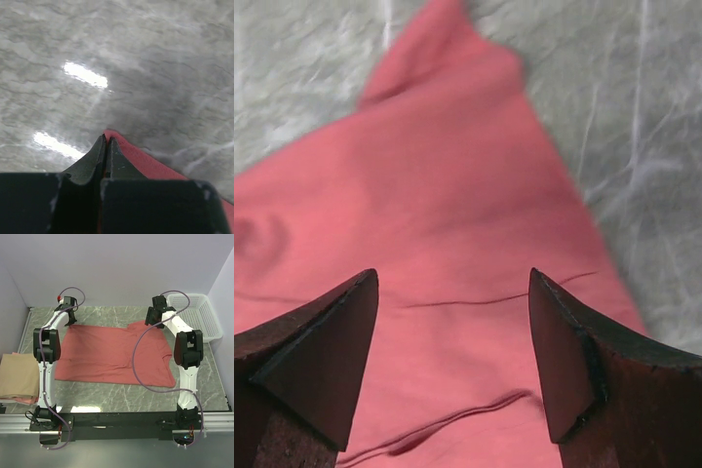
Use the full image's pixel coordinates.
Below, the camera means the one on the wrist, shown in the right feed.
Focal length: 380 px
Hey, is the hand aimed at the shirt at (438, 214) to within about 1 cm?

no

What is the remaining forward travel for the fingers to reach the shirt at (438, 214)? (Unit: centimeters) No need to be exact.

5 cm

